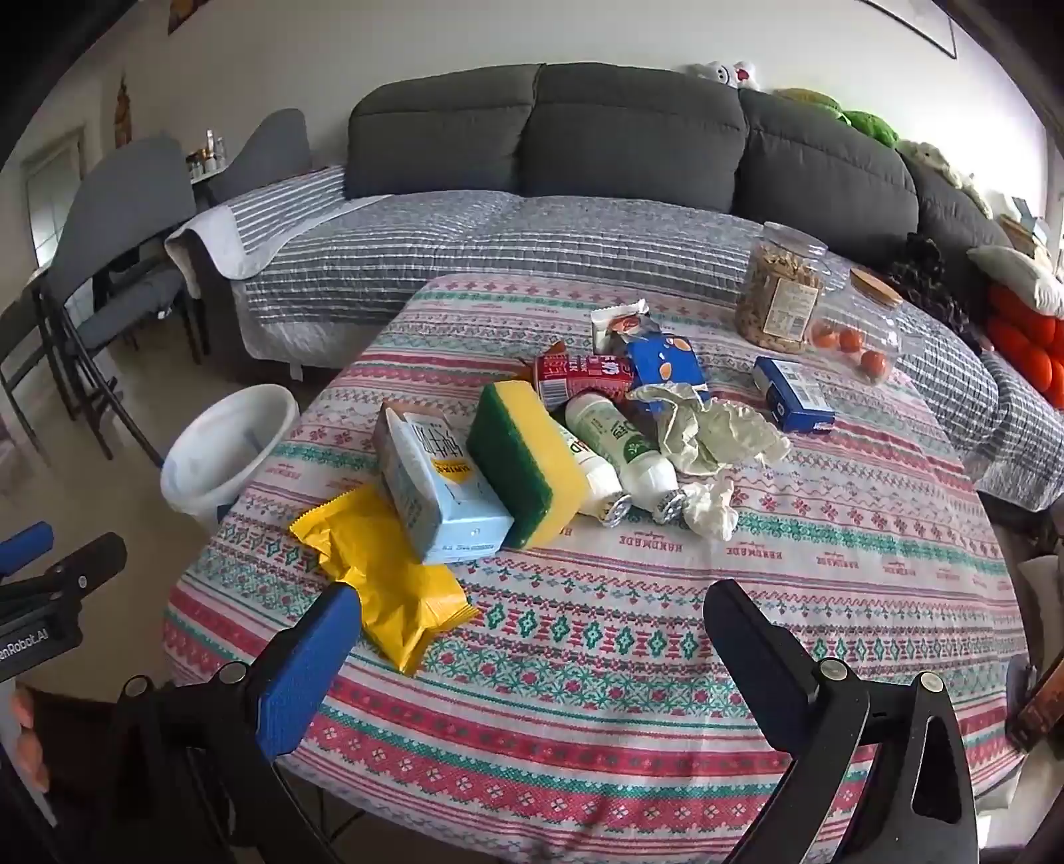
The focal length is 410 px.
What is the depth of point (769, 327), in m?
0.41
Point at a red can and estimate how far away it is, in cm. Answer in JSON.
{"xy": [582, 376], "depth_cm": 29.2}
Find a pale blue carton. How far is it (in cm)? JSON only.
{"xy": [439, 492], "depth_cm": 21.4}
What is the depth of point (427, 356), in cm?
40.1
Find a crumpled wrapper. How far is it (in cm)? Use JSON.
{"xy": [390, 585], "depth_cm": 21.1}
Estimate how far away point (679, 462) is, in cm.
25.2
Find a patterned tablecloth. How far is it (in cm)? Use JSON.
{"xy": [599, 698], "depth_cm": 17.8}
